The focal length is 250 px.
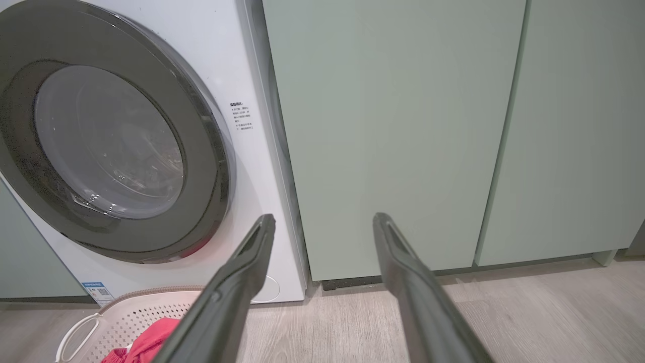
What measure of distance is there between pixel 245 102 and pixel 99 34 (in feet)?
0.74

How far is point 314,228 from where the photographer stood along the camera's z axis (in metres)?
0.57

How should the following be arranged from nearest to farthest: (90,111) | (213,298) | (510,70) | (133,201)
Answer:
(213,298)
(510,70)
(90,111)
(133,201)

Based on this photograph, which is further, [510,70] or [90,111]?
[90,111]

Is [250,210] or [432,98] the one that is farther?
[250,210]

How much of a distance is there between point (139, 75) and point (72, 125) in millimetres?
240

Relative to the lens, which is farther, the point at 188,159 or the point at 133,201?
the point at 133,201

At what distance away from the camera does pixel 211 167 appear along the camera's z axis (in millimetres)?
444

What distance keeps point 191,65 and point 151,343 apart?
0.55m

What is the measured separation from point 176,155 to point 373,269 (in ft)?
1.73

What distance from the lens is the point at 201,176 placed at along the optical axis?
1.509ft

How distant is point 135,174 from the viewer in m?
0.54

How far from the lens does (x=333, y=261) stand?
2.040 ft

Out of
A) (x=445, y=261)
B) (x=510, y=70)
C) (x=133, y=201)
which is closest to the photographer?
(x=510, y=70)

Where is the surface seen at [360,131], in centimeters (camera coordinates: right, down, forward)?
(7.0, -13.5, 46.5)

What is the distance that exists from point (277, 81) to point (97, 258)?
0.63m

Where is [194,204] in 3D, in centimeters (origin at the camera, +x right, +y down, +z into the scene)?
(-25.7, 0.4, 48.7)

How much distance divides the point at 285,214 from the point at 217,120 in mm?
227

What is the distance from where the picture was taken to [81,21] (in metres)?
0.33

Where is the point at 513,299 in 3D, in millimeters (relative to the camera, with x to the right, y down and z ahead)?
(504, 256, 637)

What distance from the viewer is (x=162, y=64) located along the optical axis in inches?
14.22

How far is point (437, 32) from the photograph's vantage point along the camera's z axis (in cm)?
39.0

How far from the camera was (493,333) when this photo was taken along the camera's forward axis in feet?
1.85
